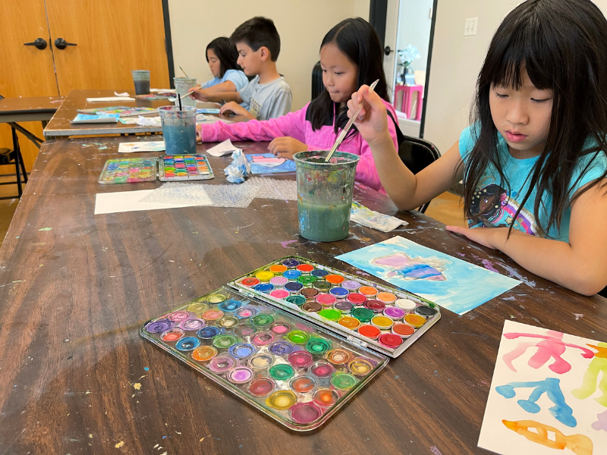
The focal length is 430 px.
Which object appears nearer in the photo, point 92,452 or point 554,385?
point 92,452

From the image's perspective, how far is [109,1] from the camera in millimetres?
3490

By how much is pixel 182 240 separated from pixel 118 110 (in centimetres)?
157

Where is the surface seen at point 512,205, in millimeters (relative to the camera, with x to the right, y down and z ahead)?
(431, -46, 887)

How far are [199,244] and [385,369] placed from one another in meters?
0.40

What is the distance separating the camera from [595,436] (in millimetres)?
361

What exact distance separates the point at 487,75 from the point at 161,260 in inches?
25.9

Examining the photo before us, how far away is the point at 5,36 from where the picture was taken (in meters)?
3.37

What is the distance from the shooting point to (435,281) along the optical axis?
24.5 inches

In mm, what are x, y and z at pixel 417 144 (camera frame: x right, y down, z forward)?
(354, -258, 1335)

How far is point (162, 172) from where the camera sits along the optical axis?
1.13 meters

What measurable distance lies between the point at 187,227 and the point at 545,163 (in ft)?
2.19

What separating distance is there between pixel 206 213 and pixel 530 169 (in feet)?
2.12

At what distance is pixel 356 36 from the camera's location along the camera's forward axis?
128 cm

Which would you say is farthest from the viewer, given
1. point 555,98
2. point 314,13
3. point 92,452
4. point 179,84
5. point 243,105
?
point 314,13

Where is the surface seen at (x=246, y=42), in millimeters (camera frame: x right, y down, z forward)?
(-298, -979, 2270)

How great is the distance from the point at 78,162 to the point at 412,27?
3826 millimetres

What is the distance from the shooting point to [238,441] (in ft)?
1.15

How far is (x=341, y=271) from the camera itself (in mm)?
637

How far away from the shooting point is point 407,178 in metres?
0.94

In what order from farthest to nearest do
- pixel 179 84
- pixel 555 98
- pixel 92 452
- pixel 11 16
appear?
pixel 11 16 → pixel 179 84 → pixel 555 98 → pixel 92 452

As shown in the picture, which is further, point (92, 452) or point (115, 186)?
point (115, 186)

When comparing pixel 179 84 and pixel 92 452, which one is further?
pixel 179 84
